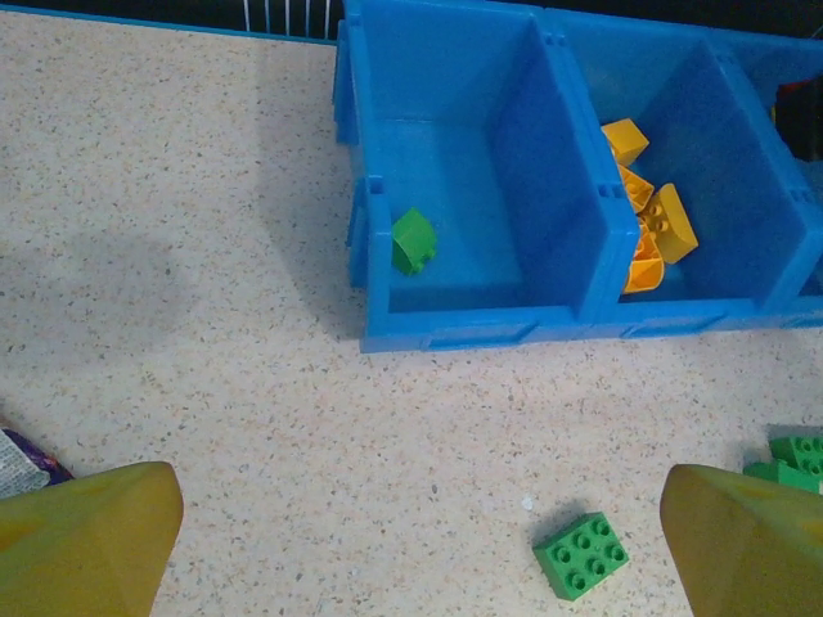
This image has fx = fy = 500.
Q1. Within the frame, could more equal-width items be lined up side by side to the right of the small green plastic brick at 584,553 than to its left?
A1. No

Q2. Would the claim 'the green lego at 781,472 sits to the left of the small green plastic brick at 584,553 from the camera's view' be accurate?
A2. No

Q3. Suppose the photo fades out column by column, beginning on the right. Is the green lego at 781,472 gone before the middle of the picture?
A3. Yes

